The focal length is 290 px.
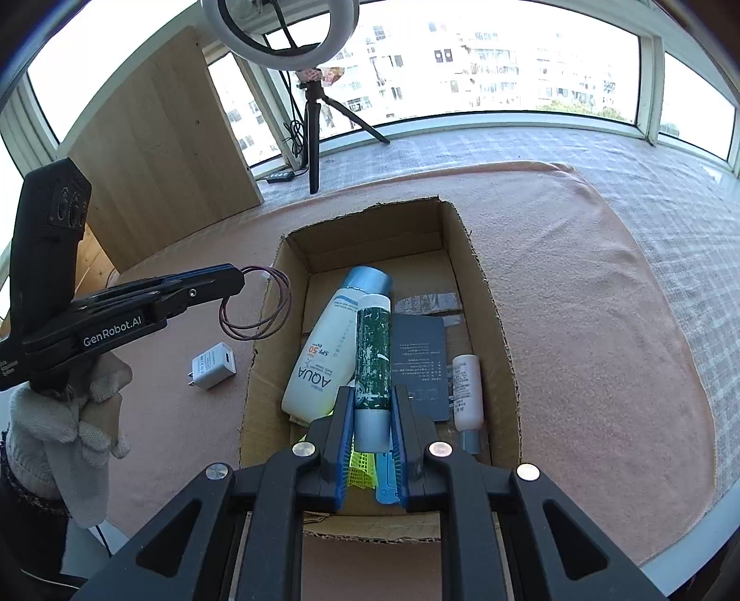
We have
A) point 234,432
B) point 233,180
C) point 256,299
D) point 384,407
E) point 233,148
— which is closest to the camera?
point 384,407

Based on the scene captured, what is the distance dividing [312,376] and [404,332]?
0.09 meters

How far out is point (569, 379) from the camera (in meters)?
0.19

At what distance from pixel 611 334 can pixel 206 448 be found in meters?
0.41

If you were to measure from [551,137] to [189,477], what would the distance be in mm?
786

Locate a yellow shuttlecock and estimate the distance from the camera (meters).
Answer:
(360, 471), 0.164 meters

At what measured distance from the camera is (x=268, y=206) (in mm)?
461

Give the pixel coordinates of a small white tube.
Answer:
(467, 390)

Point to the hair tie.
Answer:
(256, 307)

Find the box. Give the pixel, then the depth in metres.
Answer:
(497, 319), 0.165 metres

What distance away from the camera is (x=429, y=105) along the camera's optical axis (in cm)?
45.7

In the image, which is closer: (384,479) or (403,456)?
(403,456)

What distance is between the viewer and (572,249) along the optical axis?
24.8cm

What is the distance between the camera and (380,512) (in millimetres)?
173

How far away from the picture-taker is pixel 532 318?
225mm

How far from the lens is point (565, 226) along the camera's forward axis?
26.7 centimetres

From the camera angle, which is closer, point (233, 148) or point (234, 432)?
point (234, 432)

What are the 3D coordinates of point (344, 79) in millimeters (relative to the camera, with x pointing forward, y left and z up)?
(415, 53, 482)

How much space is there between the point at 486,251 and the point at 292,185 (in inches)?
15.16

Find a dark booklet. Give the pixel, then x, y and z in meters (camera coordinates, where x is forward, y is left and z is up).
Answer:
(418, 365), at (0.220, -0.037, -0.035)

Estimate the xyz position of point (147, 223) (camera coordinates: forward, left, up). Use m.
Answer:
(0.485, 0.520, 0.227)

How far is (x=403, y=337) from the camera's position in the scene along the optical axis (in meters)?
0.24

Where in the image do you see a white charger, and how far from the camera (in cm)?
(212,365), 26.4 cm
